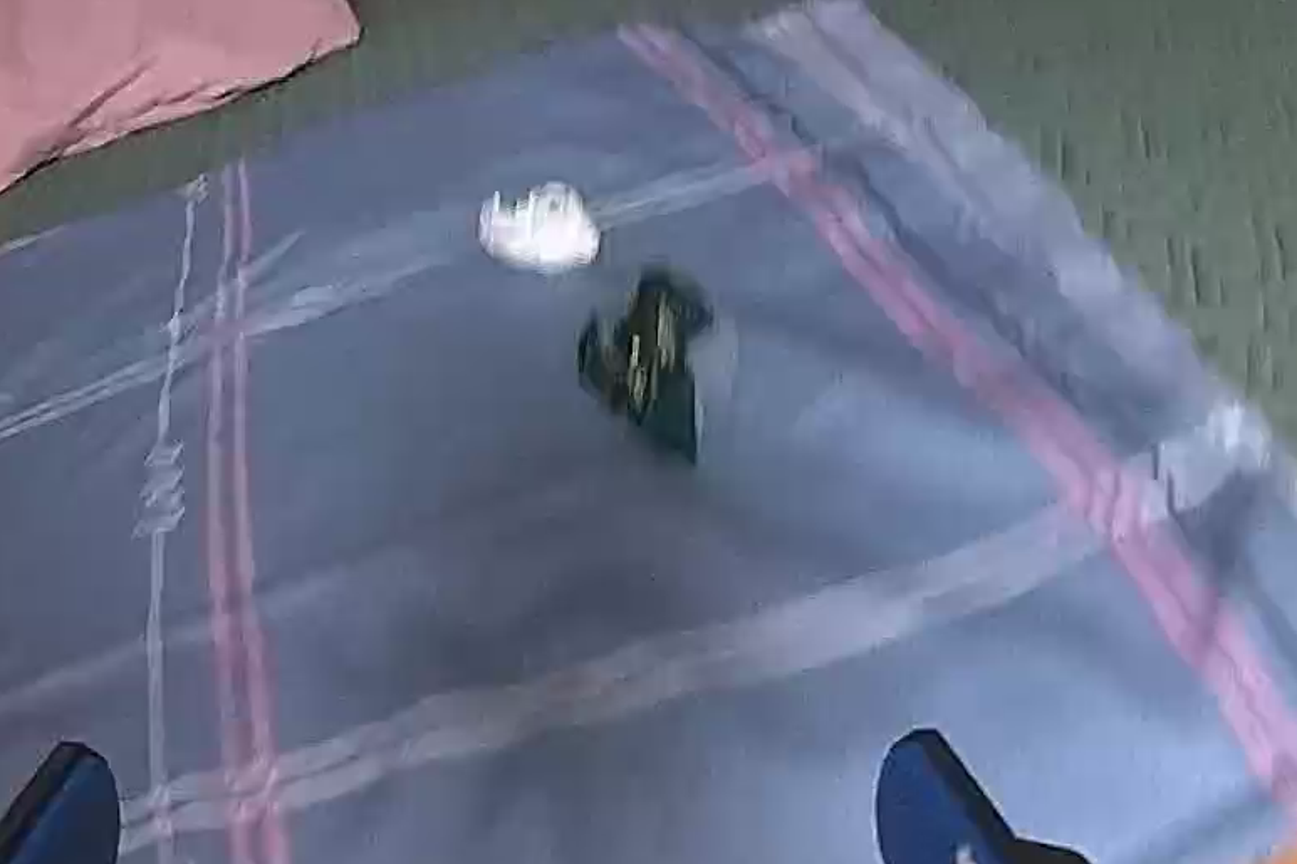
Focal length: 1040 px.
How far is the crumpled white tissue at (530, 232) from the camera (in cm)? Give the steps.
True size ≈ 6.2 cm
Edge pixels: (480, 243), (595, 220)
Size in the image = √((595 - 480)² + (243 - 220)²) = 117 px
Depth = focal length × true size / size in the image = 1040 × 6.2 / 117 = 55.1 cm
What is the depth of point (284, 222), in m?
0.67
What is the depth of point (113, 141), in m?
0.92
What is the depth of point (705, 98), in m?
0.65
